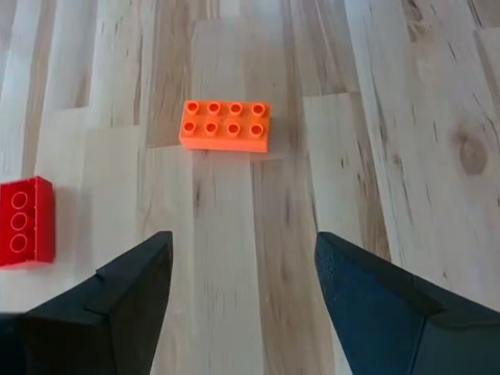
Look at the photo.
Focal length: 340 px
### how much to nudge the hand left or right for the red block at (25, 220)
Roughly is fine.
Should be 6 in left.

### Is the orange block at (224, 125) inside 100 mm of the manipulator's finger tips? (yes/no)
No

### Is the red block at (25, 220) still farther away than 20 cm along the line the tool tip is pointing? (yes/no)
No

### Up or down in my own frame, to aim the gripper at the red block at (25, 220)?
It's down.

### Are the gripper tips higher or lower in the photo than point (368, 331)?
In the photo, the gripper tips appear higher than point (368, 331).

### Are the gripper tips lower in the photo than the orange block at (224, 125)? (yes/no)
Yes.

